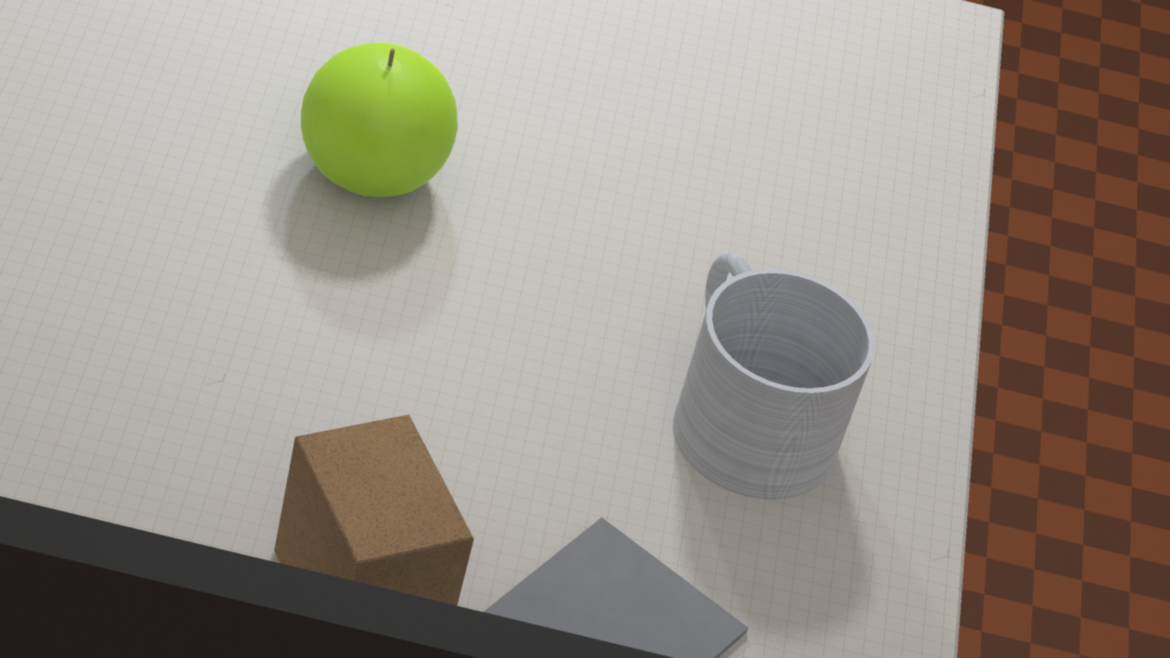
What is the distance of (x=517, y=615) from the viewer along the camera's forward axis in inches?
56.74

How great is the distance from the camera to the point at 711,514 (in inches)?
59.73

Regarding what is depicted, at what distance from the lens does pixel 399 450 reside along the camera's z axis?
139.5 centimetres

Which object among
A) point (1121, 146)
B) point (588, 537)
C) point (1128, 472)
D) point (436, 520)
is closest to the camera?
point (436, 520)

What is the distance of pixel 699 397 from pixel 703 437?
22mm

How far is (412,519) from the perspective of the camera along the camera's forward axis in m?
1.367

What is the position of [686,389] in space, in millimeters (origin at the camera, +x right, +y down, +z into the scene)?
(51, 31, 1532)

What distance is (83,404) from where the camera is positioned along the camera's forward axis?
1.489 metres

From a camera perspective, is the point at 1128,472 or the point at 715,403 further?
the point at 1128,472

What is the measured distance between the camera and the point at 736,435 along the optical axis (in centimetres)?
150.5

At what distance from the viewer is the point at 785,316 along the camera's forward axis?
1.556m

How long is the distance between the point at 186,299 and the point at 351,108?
5.18 inches

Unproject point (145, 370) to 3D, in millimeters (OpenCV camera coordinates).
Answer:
(-218, 21, 1512)

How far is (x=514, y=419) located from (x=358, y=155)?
0.544ft

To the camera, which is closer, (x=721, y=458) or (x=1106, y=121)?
(x=721, y=458)

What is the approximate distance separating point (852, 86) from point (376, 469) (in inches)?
20.13

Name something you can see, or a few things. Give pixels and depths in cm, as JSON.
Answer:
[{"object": "box", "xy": [374, 511], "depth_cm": 136.6}, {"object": "tile", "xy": [621, 599], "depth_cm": 146.1}]

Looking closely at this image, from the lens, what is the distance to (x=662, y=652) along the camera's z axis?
144.2cm
